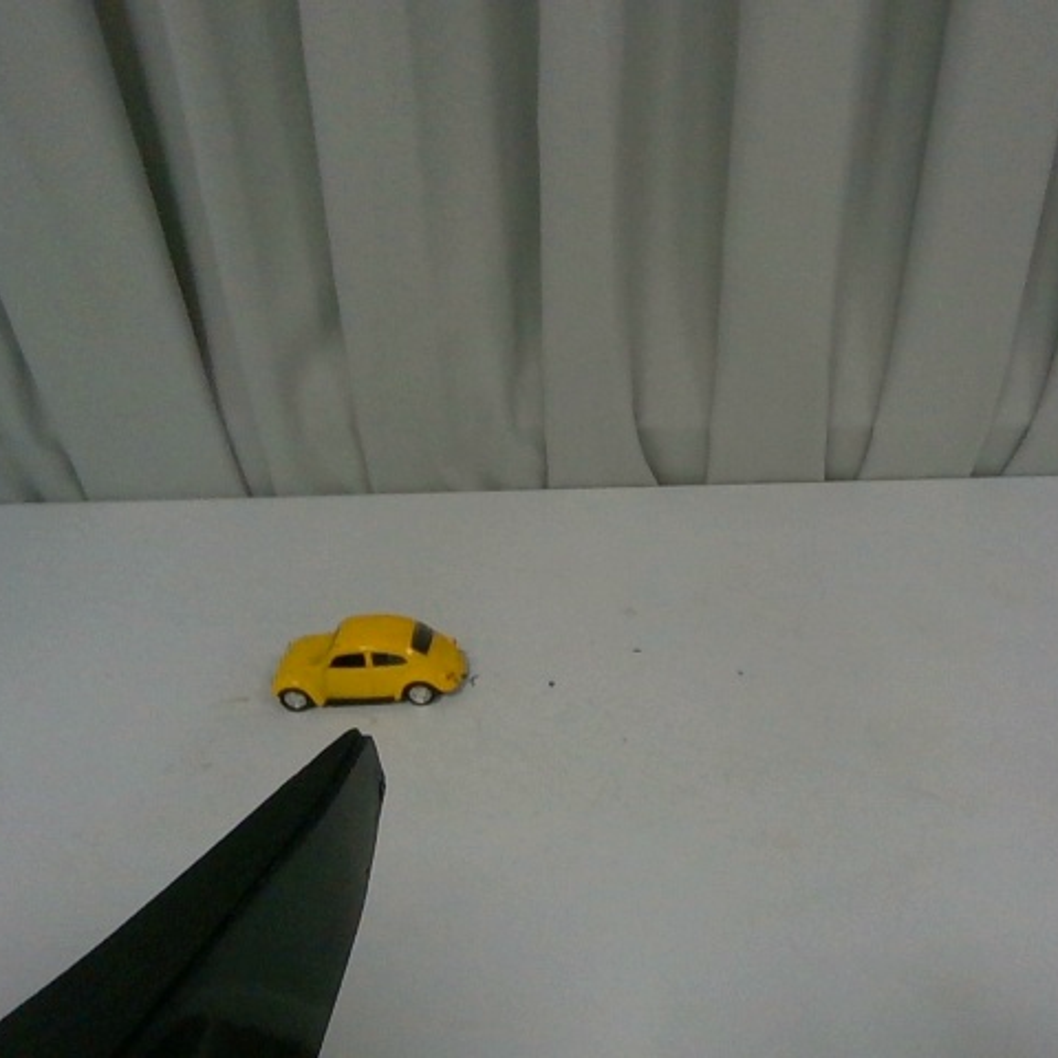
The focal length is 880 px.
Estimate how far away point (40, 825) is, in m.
0.427
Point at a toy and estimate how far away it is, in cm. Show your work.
Location: (382, 655)
Edges: (281, 665), (464, 656)
Size in pixels = √((464 − 281)² + (665 − 656)²) = 183 px
True size ≈ 9.5 cm
Depth = focal length × true size ÷ size in pixels = 880 × 9.5 ÷ 183 = 45.7 cm
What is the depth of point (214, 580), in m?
0.619
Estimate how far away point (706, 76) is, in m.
0.533
